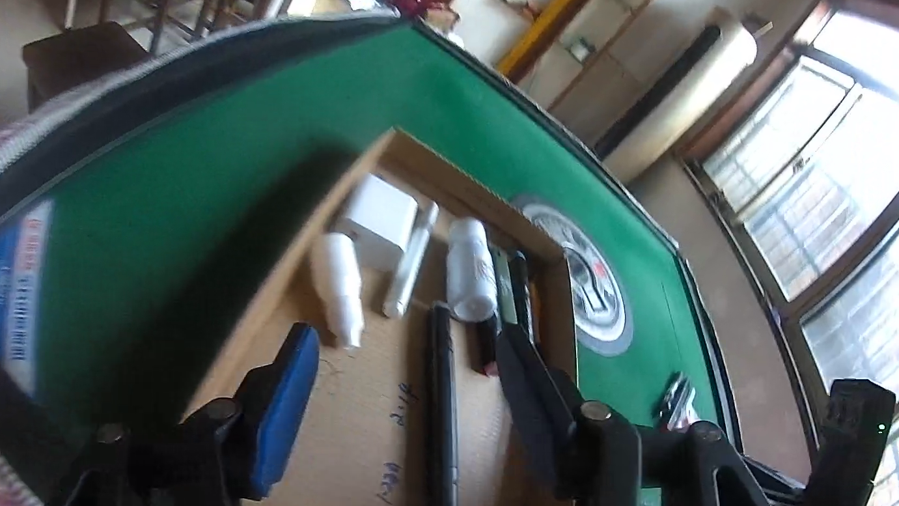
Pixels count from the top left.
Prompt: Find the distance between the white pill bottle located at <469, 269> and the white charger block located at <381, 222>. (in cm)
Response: 6.8 cm

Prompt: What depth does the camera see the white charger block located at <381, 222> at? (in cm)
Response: 25.7 cm

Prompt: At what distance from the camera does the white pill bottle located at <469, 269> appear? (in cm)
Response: 27.1 cm

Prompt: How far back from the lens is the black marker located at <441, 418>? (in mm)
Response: 204 mm

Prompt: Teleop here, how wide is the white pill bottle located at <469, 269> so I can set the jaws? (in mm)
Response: 33 mm

